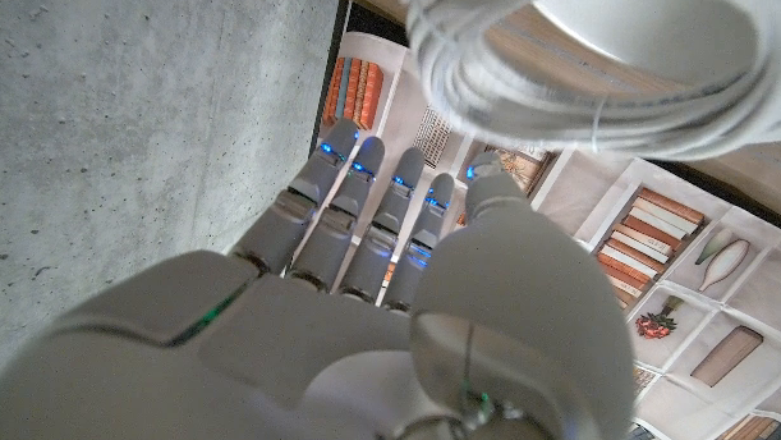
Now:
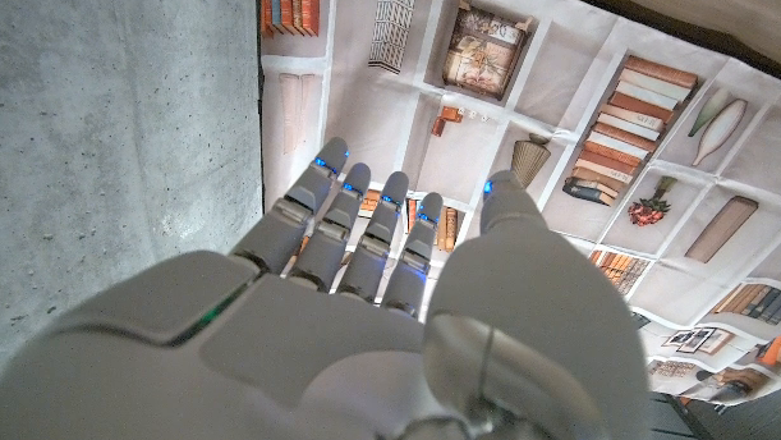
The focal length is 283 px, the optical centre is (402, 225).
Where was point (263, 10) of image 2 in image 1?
[329, 104]
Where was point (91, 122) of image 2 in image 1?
[170, 183]
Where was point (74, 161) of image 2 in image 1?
[148, 215]
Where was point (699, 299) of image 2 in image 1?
[706, 424]
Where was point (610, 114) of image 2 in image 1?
[623, 233]
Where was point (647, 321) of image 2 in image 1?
[651, 437]
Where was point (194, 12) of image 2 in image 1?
[268, 91]
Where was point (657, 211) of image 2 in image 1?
[664, 327]
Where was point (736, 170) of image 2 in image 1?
[741, 302]
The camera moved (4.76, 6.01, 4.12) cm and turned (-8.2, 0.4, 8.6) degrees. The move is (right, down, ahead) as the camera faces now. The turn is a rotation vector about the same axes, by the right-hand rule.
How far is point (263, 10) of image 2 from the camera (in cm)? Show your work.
Same point in image 1: (329, 104)
Lens distortion: small, but non-square pixels can throw off triangulation
Estimated depth ≈ 46.4 cm
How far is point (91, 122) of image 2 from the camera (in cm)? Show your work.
Same point in image 1: (170, 183)
Lens distortion: small
Corrected for the turn = (170, 183) rotated by (8.2, -0.4, -8.6) degrees = (154, 177)
Disparity in x = 154 − 91 = 63 px
Pixels from centre = 154 − 402 = -248 px
Depth = (focal length × move right − pixels from centre × move ahead) / disparity = (283 × 4.76 − (-248) × 4.12) / 63 = (1347.08 − (-1021.76)) / 63 = 2368.84 / 63 = 37.6 cm
